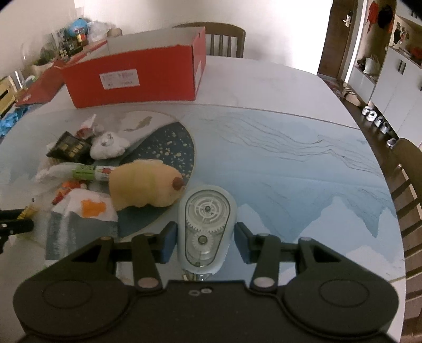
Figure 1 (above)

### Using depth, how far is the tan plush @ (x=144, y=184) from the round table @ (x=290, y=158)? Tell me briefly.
approx 18.4 cm

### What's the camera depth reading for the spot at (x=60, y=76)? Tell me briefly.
Close to 45.4 cm.

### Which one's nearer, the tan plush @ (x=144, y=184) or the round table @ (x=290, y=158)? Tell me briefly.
The tan plush is the nearer one.

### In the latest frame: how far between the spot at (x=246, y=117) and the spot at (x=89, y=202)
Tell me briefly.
Somewhere around 25.3 cm.

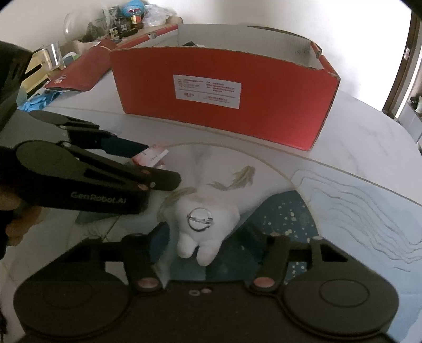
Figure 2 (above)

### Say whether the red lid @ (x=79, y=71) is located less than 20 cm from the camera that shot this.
no

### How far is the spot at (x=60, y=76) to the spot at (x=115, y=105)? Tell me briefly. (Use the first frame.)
About 39.6 cm.

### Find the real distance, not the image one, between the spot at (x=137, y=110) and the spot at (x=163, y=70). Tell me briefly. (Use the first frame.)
About 8.5 cm apart.

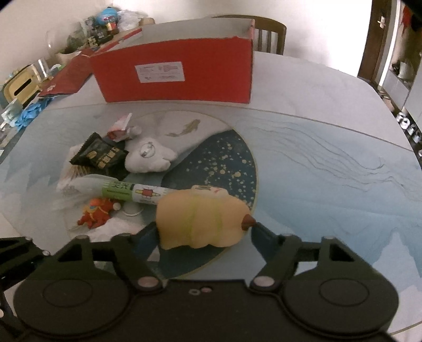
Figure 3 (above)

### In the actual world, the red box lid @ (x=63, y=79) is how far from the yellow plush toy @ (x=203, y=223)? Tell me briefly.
roughly 60.6 cm

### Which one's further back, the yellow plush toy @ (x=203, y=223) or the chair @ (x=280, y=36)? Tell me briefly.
the chair

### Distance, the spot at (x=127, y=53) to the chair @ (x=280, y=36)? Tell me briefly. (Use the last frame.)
They're about 88.3 cm apart.

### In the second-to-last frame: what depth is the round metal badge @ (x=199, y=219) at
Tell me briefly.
Looks like 13.2 cm.

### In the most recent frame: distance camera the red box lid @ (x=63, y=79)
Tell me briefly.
40.8 cm from the camera.

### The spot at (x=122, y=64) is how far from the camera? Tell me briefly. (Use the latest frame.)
Around 25.1 cm.

